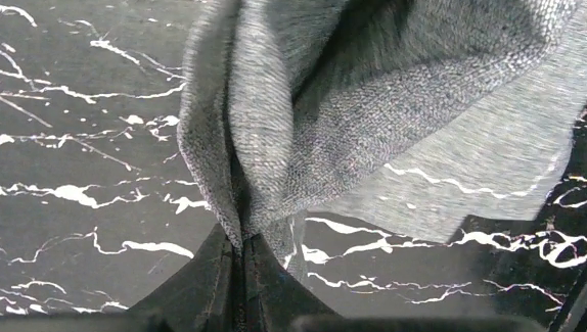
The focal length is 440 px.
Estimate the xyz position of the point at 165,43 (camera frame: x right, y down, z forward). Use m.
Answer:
(-0.069, -0.066, 0.234)

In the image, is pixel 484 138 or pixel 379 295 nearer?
pixel 484 138

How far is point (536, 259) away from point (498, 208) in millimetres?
58

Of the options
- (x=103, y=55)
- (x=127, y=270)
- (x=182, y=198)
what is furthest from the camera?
(x=127, y=270)

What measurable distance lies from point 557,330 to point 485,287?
0.08 m

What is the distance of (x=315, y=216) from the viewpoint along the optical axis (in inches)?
11.32

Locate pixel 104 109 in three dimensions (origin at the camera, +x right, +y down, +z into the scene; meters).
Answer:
(-0.110, -0.033, 0.247)

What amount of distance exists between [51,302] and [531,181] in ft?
1.10

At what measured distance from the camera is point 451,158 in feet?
0.86

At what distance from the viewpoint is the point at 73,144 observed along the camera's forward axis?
0.26 metres

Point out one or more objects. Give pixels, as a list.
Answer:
- cloth (393, 63)

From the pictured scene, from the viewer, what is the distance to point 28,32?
22.6 cm

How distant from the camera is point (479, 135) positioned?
10.09 inches

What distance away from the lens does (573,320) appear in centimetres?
34.4

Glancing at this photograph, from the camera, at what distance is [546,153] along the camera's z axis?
10.69 inches

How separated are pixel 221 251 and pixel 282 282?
2.7 centimetres

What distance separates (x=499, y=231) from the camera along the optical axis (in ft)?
0.99

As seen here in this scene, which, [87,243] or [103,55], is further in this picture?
[87,243]
